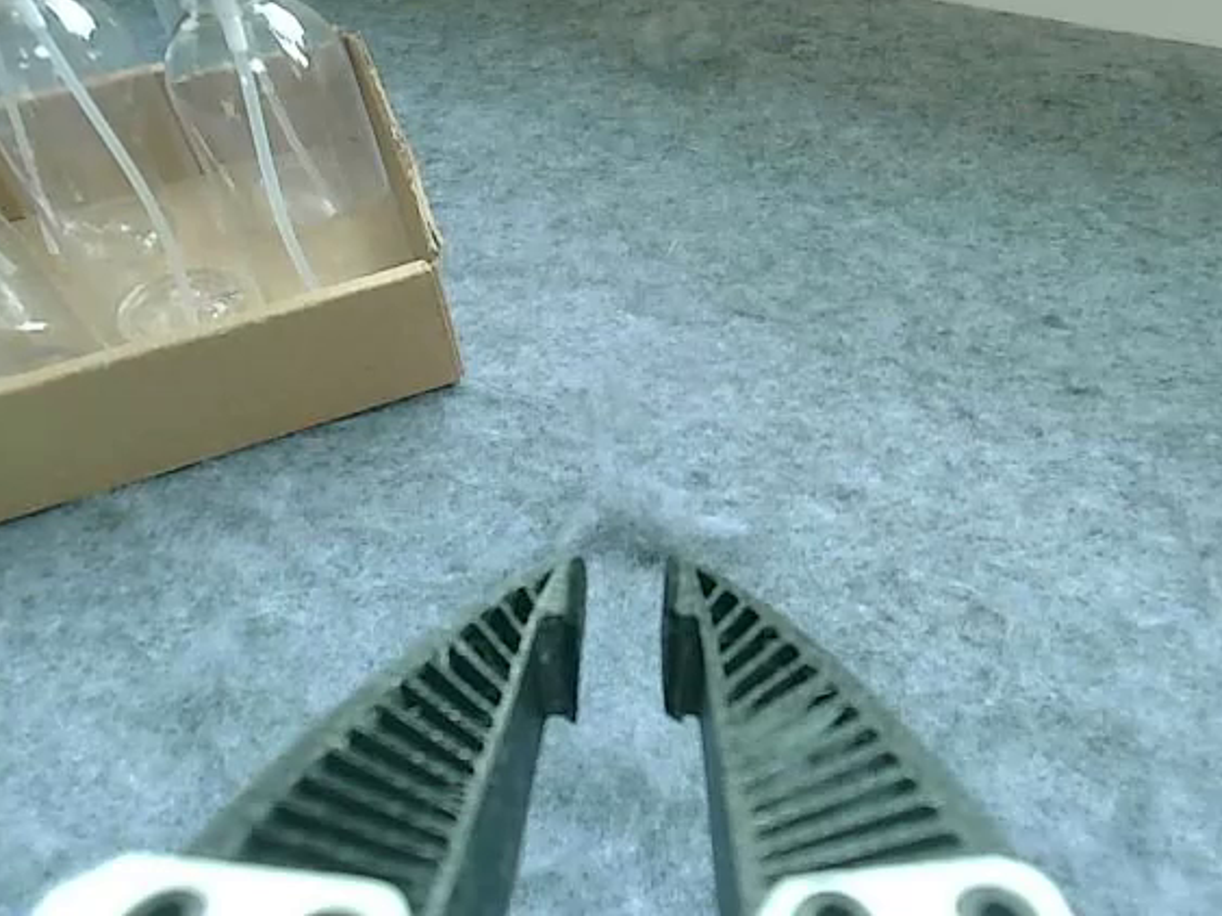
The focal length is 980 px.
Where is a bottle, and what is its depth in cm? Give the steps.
Position in the image: (259, 74)
Edges: (173, 101), (342, 44)
Apparent size = sqrt((342 - 173)^2 + (101 - 44)^2) = 178 px
Physical size ≈ 4.0 cm
Depth = focal length * physical size / apparent size = 980 * 4.0 / 178 = 22.0 cm
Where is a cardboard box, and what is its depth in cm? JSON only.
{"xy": [120, 415], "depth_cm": 23.2}
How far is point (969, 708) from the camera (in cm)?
19.6
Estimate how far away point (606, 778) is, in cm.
19.0
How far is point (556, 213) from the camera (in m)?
0.32
